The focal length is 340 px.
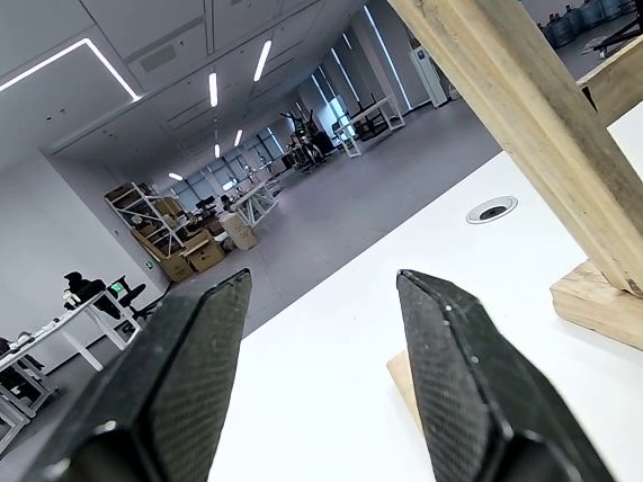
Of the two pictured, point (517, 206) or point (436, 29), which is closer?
point (436, 29)

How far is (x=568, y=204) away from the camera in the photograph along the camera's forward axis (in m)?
0.173

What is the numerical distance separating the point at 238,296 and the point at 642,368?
222mm

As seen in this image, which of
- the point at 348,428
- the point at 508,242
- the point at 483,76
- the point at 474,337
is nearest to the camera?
the point at 474,337

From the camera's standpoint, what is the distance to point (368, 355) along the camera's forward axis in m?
0.311

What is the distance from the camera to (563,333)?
0.725 feet

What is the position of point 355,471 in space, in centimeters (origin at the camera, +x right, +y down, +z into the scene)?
(2.2, 15.2, 21.6)

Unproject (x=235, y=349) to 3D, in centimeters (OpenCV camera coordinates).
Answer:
(-2.3, 2.9, 8.9)

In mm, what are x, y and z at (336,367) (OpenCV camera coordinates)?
(14, 122, 319)

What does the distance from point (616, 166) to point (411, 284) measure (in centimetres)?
13.3

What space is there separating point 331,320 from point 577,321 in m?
0.245

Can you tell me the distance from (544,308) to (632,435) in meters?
0.106

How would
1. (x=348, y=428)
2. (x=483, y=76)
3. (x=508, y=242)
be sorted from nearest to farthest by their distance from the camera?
(x=483, y=76)
(x=348, y=428)
(x=508, y=242)

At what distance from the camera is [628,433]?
155mm

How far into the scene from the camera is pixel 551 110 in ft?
0.477

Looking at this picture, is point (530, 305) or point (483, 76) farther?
point (530, 305)

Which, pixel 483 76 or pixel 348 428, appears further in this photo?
pixel 348 428

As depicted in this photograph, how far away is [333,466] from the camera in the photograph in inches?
8.95

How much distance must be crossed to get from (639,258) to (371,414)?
192 mm

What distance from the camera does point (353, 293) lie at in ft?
1.421

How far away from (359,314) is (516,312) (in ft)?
0.536

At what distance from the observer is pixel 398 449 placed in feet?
0.700

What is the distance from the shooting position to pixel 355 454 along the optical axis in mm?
227
